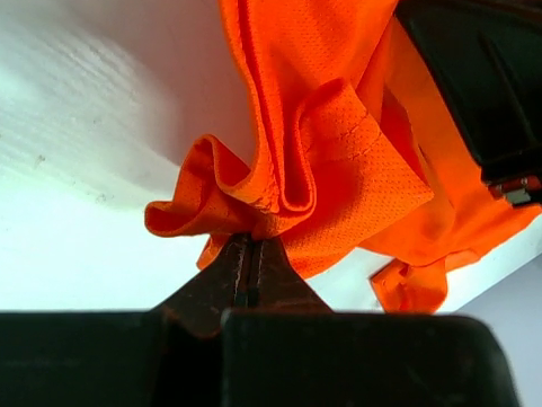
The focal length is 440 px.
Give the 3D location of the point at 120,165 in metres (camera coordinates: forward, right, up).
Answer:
(0.182, -0.062, 0.016)

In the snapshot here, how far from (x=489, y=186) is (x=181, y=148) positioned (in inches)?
5.23

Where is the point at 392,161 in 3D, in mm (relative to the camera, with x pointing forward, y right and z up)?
(153, 42, 15)

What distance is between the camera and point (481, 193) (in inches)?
11.87

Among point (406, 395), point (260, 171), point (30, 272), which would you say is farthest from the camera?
point (30, 272)

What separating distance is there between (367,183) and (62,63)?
4.22 inches

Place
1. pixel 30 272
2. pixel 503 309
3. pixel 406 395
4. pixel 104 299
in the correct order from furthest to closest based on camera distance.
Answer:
pixel 503 309 → pixel 104 299 → pixel 30 272 → pixel 406 395

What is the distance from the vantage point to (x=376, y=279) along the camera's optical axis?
0.44 metres

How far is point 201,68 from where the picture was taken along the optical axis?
0.16m

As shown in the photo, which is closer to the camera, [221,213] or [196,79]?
[221,213]

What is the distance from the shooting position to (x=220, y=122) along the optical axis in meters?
0.19

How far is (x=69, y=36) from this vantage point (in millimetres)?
133

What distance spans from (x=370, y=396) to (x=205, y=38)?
14.6cm

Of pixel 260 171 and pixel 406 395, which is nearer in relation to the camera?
pixel 406 395

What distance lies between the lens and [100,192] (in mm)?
190

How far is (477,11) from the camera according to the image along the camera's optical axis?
16.1cm

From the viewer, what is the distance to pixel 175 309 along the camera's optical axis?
8.0cm

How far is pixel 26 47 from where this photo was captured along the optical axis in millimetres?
130

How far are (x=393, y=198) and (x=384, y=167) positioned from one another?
0.01 m

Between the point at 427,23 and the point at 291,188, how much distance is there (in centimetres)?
9.2

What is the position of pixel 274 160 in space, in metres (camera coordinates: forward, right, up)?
(0.135, 0.001, 0.013)

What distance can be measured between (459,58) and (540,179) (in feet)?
0.19

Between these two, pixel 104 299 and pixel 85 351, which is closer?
pixel 85 351
